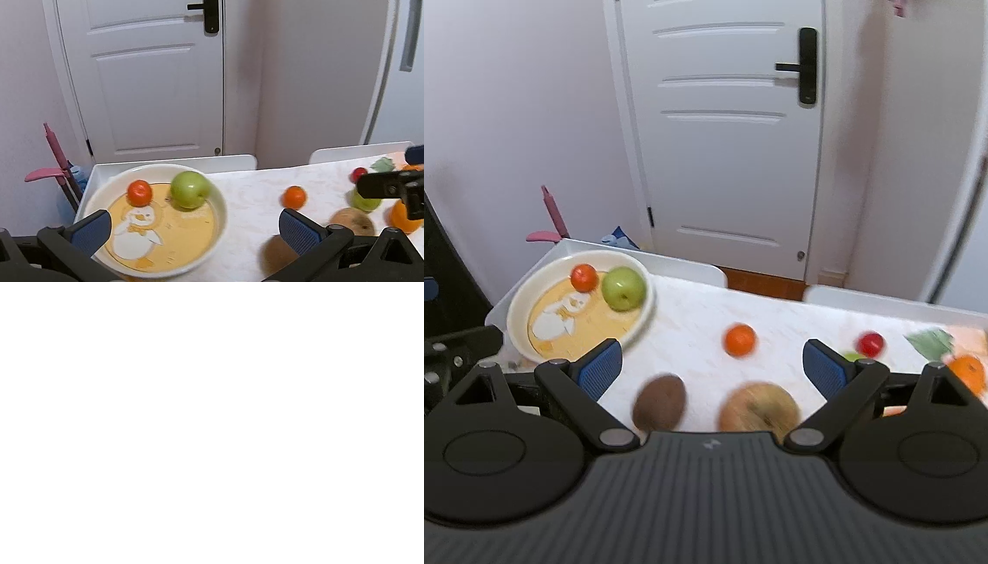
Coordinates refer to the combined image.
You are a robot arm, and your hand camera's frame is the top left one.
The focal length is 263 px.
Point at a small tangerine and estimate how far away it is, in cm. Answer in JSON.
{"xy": [140, 193], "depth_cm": 37.0}
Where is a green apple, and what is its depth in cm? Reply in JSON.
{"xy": [190, 194], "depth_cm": 35.3}
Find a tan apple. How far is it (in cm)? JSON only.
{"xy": [353, 221], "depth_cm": 27.2}
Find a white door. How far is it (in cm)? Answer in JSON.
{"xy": [146, 49], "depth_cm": 113.5}
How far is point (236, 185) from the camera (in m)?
0.42
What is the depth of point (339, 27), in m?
0.53
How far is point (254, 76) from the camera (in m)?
1.25
